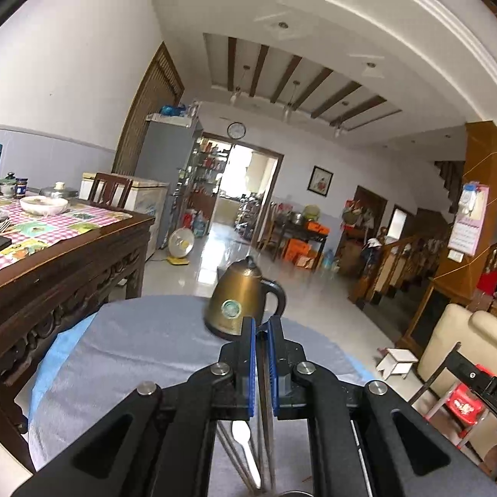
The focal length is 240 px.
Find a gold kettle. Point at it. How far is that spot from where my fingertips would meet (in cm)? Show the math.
Where the fingertips would meet: pixel (256, 323), depth ≈ 13.1 cm
Gold kettle: pixel (239, 294), depth ≈ 62.5 cm
Ahead = object depth − fingertip depth = 62.5 − 13.1 = 49.4 cm
Right of the fingertips ≈ -4.7 cm
Down from the fingertips ≈ 5.0 cm
Straight-line distance = √(ahead² + right² + down²) = √(49.4² + (-4.7)² + 5.0²) = 49.9 cm
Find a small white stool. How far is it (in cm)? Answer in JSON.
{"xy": [398, 361], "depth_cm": 151.2}
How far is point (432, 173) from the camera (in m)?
3.92
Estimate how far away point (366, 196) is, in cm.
492.8
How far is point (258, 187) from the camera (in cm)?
488.2
